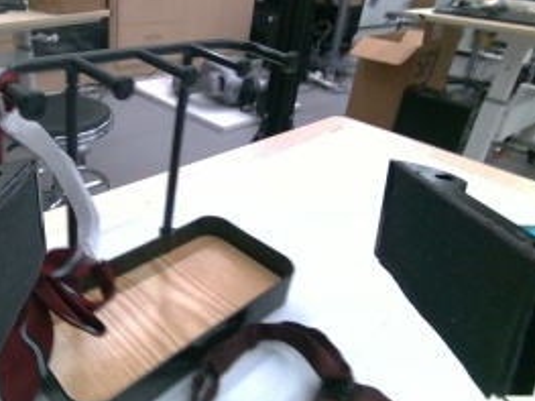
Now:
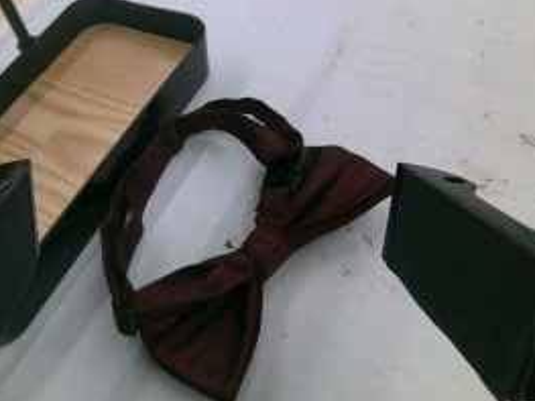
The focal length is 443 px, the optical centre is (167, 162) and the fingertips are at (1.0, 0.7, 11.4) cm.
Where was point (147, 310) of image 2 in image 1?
out of view
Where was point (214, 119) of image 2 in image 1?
[287, 334]
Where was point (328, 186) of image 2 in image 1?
out of view
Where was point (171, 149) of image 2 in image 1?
[249, 344]
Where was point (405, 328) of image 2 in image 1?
out of view
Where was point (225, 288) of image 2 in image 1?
out of view
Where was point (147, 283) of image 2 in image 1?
out of view
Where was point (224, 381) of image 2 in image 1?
out of view
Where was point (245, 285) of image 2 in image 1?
out of view
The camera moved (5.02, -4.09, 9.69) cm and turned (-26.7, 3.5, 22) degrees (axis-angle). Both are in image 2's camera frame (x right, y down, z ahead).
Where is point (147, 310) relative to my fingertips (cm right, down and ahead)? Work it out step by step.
In image 1: out of view, so can't triangulate
Depth by eye ≈ 16.5 cm
Right of the camera = (x - centre x) × depth / focal length = (147 - 167) × 16.5 / 443 = -0.7 cm
Down from the camera = (y - centre y) × depth / focal length = (310 - 162) × 16.5 / 443 = 5.5 cm
From the fingertips = (right, down, depth) - fingertips = (-0.7, 5.5, 16.5) - (1.0, 0.7, 11.4) = (-1.7, 4.8, 5.1) cm
Between the fingers? no
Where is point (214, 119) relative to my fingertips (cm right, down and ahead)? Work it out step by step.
In image 1: (287, 334)
Lens distortion: small
Without the rotation = (287, 334) rotated by (26.7, -3.5, -22) degrees = (268, 75)
Disparity in x = 268 - 214 = 54 px
Pixels from centre = 268 - 167 = 101 px
Depth = (focal length × move right - pixels from centre × move ahead) / disparity = (443 × 5.02 - 101 × 9.69) / 54 = (2223.86 - 978.69) / 54 = 1245.17 / 54 = 23.1 cm
Right of the camera = (x - centre x) × depth / focal length = (214 - 167) × 23.1 / 443 = 2.5 cm
Down from the camera = (y - centre y) × depth / focal length = (119 - 162) × 23.1 / 443 = -2.2 cm
From the fingertips = (right, down, depth) - fingertips = (2.5, -2.2, 23.1) - (1.0, 0.7, 11.4) = (1.5, -2.9, 11.7) cm
Between the fingers? no
